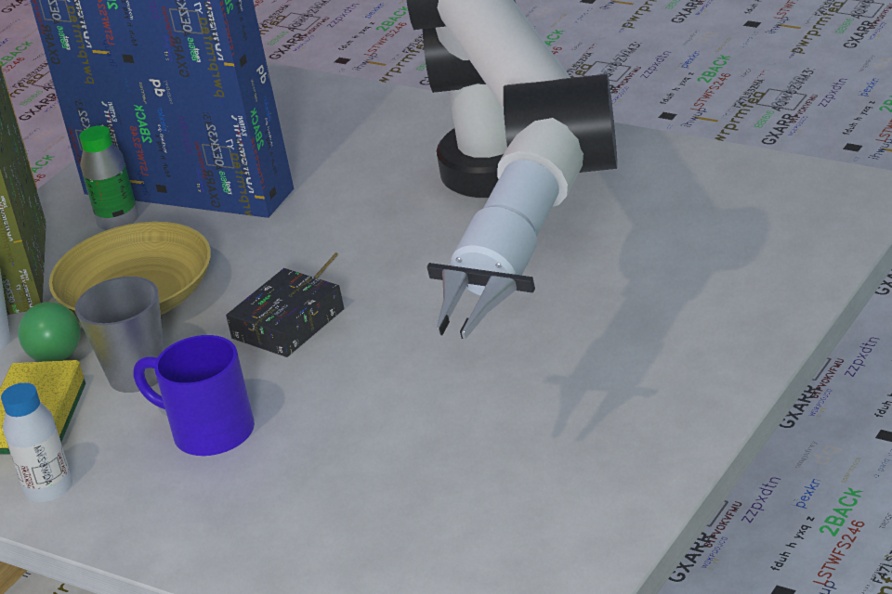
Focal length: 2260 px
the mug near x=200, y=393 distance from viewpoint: 1.90 m.
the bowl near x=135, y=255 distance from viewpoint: 2.19 m.
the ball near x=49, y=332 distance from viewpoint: 2.05 m.
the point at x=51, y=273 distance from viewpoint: 2.15 m.
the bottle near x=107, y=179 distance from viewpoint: 2.23 m.
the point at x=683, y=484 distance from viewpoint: 1.81 m.
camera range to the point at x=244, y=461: 1.92 m.
